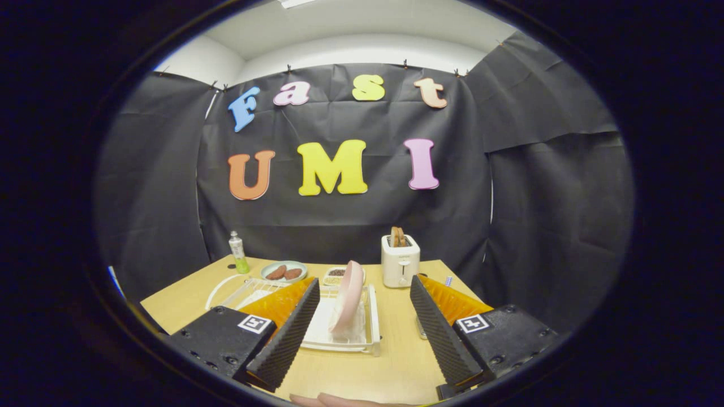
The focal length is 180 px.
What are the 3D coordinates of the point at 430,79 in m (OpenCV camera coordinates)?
(0.413, -0.955, 0.836)

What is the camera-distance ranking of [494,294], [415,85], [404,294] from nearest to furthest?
[404,294] → [494,294] → [415,85]

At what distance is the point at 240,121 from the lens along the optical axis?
77.6 cm

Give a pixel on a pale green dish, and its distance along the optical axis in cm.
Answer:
(284, 271), 65.5 cm

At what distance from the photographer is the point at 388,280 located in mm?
572

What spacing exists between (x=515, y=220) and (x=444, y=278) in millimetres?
501

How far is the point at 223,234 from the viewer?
82.7 cm

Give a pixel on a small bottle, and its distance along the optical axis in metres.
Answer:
(238, 252), 0.599 metres

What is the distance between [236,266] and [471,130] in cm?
152.9

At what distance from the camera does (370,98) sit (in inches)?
33.02

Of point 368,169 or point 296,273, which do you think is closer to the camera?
point 296,273

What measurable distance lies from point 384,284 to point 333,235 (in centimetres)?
40.0

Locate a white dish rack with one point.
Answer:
(370, 330)

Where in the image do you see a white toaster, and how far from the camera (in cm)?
[400, 261], 55.4 cm

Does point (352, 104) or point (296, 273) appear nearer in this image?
point (296, 273)

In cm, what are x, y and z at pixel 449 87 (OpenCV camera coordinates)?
(54.0, -90.6, 84.3)

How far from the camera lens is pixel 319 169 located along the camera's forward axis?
2.815 ft

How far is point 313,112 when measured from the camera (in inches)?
32.34

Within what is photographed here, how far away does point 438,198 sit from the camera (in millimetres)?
898

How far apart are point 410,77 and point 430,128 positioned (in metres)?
0.46

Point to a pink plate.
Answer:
[348, 297]

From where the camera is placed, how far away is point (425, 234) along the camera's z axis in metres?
0.91

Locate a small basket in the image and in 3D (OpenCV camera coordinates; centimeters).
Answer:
(336,275), at (-11.8, 30.2, 65.6)
